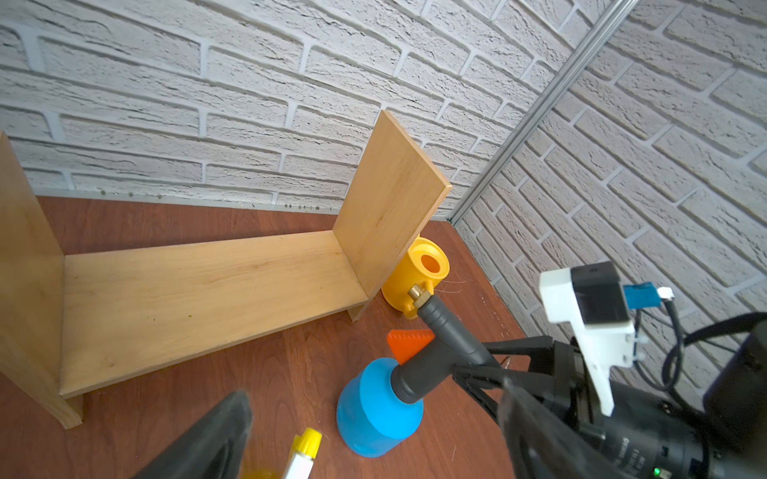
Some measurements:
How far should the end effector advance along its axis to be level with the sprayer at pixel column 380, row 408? Estimated 5.4 inches.
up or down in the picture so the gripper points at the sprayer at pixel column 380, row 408 Should be down.
